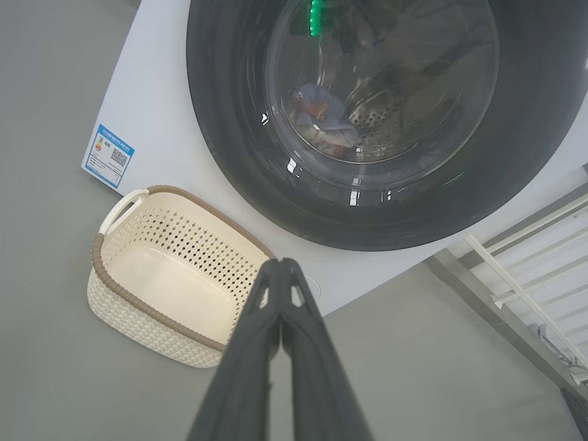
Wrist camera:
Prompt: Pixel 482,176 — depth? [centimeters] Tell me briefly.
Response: Looking through the camera, pixel 482,176 is about 39.6 centimeters away.

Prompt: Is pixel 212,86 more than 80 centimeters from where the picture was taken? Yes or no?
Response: No

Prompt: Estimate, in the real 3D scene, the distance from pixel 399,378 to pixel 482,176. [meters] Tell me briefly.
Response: As the crow flies, pixel 399,378 to pixel 482,176 is 0.641 meters.

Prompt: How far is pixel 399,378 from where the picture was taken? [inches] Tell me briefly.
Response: The z-distance from the camera to pixel 399,378 is 32.0 inches.

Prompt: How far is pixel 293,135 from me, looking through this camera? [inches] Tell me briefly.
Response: The distance between the lens and pixel 293,135 is 18.6 inches.

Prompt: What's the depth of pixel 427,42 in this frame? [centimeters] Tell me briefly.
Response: The z-distance from the camera to pixel 427,42 is 37.3 centimeters.

